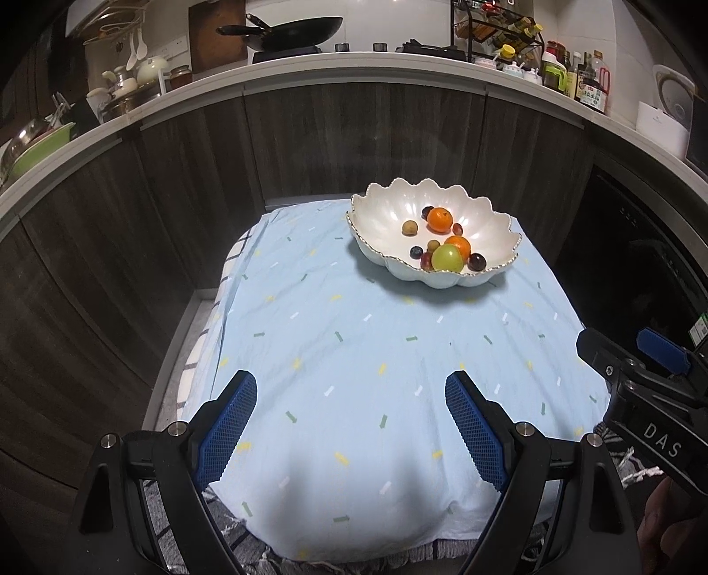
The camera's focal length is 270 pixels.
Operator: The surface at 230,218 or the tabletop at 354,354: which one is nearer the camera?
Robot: The tabletop at 354,354
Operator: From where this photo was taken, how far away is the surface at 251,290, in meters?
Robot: Around 0.385 m
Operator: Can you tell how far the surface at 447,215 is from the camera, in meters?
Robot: Around 0.444 m
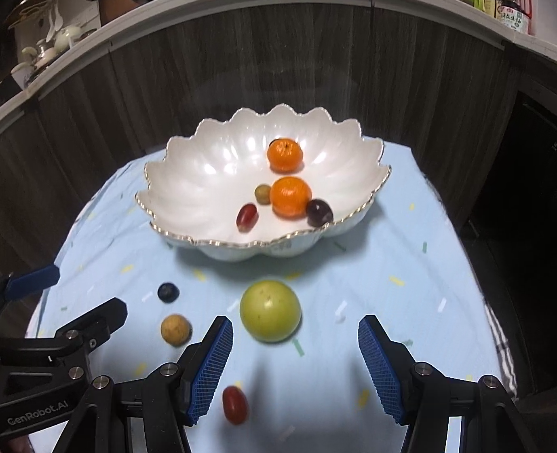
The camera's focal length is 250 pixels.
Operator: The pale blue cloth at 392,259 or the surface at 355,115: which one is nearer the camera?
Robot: The pale blue cloth at 392,259
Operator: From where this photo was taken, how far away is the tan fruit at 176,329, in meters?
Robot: Around 0.183 m
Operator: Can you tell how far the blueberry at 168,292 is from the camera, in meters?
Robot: Around 0.220 m
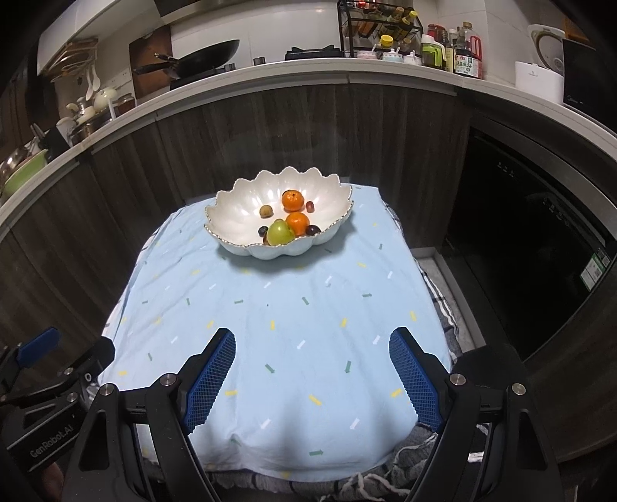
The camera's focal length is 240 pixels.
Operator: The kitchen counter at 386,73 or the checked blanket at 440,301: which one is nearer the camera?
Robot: The checked blanket
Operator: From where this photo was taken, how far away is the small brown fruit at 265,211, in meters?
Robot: Around 0.482 m
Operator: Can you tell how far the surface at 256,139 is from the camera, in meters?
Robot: Around 0.624 m
